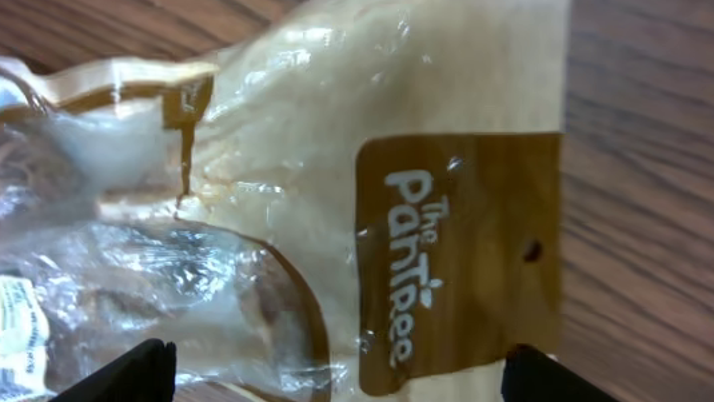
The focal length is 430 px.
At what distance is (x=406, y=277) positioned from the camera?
0.138m

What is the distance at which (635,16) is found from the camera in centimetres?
12.0

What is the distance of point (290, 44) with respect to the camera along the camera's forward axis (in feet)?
0.427

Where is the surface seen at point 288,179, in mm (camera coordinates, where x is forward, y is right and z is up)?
(136, -21, 7)

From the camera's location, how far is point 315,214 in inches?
5.36

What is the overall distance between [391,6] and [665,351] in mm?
135

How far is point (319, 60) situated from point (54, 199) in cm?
9.4

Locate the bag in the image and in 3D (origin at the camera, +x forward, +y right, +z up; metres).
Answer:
(319, 234), at (0.136, -0.012, -0.011)

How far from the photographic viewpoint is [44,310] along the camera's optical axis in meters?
0.136

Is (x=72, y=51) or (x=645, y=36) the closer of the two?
(x=645, y=36)

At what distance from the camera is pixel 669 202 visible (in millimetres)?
128

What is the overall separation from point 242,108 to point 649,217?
12.7 centimetres

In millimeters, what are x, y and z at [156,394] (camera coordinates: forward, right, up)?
(85, -40, -39)

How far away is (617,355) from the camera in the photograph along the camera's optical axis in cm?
13.9

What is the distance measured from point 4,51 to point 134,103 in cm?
6.0

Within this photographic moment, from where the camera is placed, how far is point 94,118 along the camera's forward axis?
13.4cm
